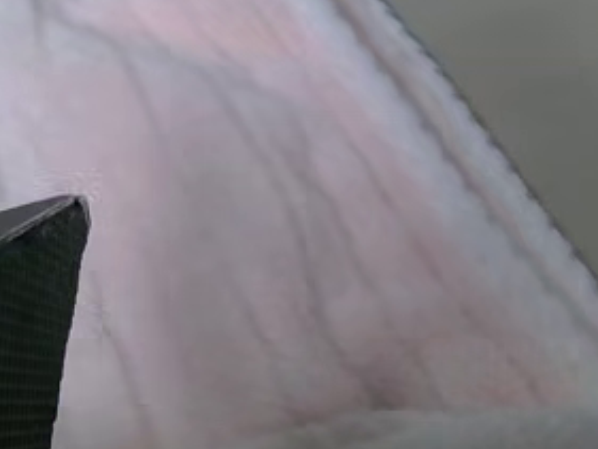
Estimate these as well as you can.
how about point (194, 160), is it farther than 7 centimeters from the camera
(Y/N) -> Y
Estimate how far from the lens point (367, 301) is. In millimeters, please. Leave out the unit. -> 146
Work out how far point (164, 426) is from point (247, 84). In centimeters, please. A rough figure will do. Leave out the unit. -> 7
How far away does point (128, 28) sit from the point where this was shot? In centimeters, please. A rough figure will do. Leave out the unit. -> 18
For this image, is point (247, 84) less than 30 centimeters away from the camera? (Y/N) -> Y
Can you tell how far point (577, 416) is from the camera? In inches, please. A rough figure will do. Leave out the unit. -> 5
